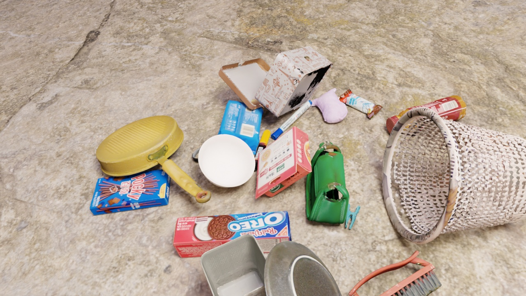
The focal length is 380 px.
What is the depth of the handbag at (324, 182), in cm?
70.4
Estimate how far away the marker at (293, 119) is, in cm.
91.4
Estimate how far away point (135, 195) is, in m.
0.79
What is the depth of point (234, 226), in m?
0.65
